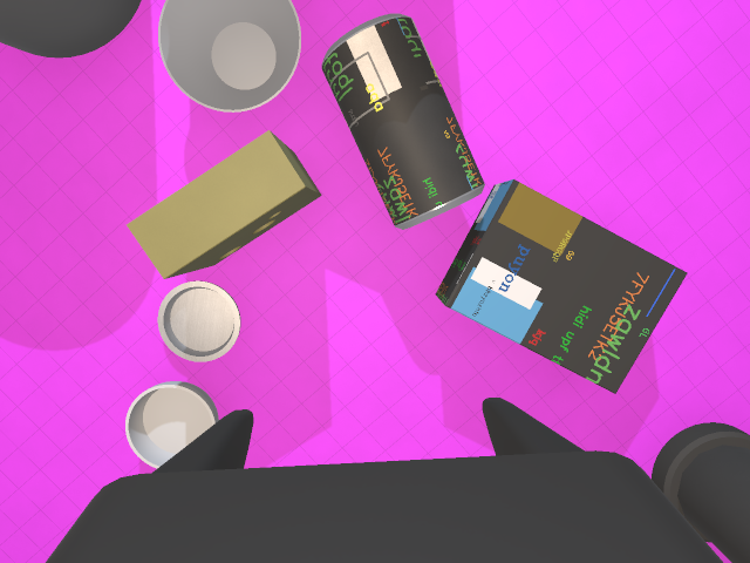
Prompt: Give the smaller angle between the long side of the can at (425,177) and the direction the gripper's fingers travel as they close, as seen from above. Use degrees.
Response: ~67 degrees

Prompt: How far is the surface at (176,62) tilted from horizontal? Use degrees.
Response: ~60 degrees

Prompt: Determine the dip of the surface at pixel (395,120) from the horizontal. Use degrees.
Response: ~12 degrees

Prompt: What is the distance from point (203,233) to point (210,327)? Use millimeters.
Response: ~118 mm

